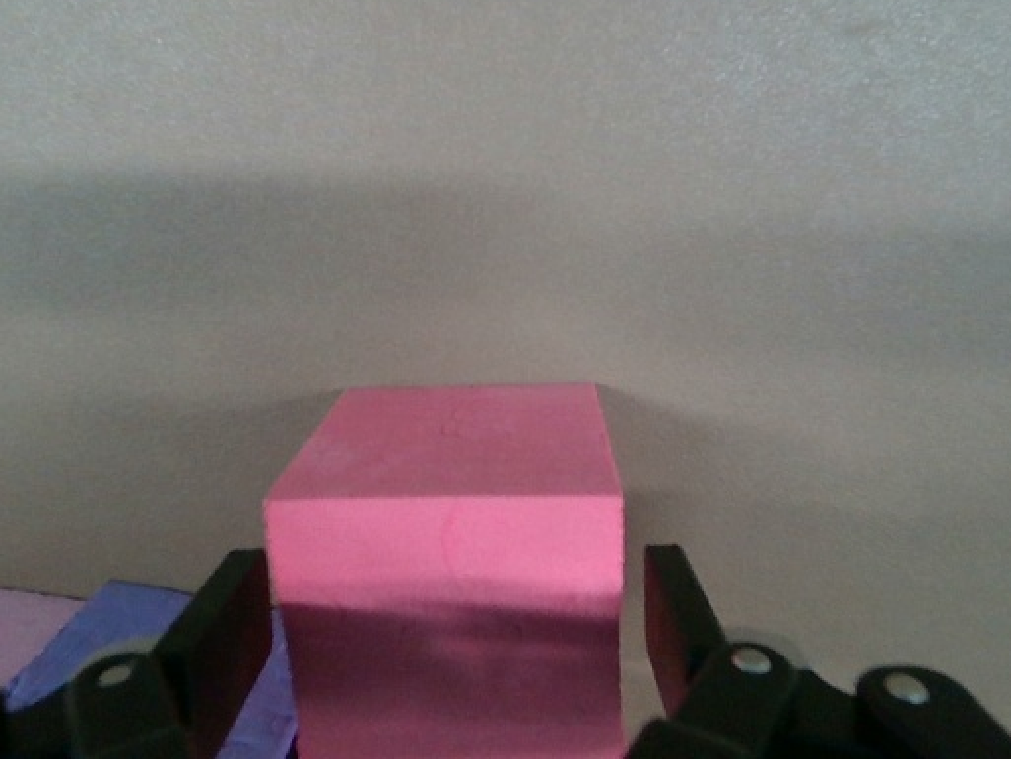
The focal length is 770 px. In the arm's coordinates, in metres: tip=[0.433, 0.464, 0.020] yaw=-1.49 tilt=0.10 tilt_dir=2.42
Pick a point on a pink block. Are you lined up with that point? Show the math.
Pink block: pixel (448, 592)
Spot straight below the gripper: (459, 566)
Gap right in the image ≈ 0.003 m
Gap up in the image ≈ 0.018 m (measured in the arm's xy plane; from this camera angle, the point appears below the landing spot)
Image right, in the arm's axes = (cos(yaw), sin(yaw)) = (cos(-1.49), sin(-1.49)) = (0.081, -0.997)
Image up, in the arm's axes = (-sin(yaw), cos(yaw)) = (0.997, 0.081)
Move = gap right * image right + gap up * image up = 0.003 * (0.081, -0.997) + 0.018 * (0.997, 0.081) = (0.018, -0.002) m
New position = tip + move = (0.433, 0.464) + (0.018, -0.002) = (0.451, 0.462) m
Length of the move = sqrt(0.018^2 + (-0.002)^2) = 0.018 m
Lined up (within 0.02 m)? 0.018 < 0.02, so yes
